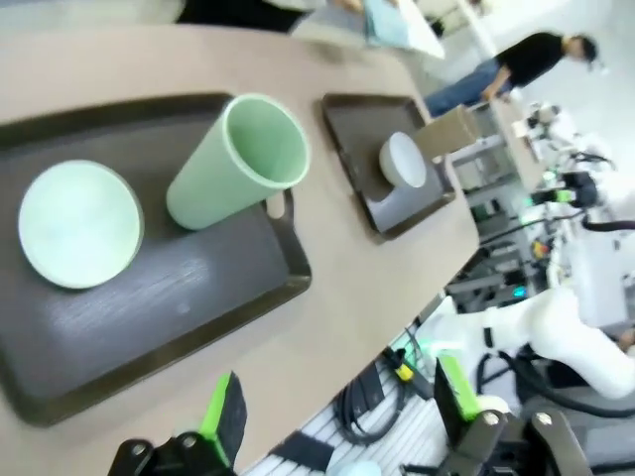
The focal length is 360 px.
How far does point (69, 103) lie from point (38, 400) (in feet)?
1.035

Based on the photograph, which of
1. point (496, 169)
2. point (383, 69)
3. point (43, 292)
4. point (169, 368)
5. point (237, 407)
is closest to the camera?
point (237, 407)

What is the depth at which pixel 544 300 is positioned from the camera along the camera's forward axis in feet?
2.432

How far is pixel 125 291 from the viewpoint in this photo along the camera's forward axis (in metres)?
0.326

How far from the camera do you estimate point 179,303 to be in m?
0.363

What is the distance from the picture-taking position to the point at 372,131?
710 millimetres

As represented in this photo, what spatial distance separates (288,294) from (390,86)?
65.5 cm

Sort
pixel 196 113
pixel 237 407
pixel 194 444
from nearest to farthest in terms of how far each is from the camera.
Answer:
pixel 194 444
pixel 237 407
pixel 196 113

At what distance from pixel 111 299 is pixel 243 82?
374mm

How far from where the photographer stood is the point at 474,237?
966 mm

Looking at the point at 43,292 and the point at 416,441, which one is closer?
the point at 43,292

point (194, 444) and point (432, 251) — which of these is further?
point (432, 251)

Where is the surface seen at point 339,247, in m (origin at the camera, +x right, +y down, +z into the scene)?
(0.036, 0.006, 0.564)

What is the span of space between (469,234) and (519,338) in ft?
1.055

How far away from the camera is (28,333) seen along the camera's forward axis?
0.247 m

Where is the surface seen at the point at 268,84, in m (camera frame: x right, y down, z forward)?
(-0.079, -0.260, 0.548)

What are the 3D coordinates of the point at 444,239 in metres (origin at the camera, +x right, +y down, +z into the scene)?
(0.306, -0.010, 0.823)

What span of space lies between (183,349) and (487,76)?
2118mm

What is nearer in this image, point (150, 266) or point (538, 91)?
point (150, 266)

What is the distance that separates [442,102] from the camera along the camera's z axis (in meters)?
1.972

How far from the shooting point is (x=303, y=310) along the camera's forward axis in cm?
48.1

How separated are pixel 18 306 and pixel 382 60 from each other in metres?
0.939

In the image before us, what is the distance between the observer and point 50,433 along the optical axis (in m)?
0.234
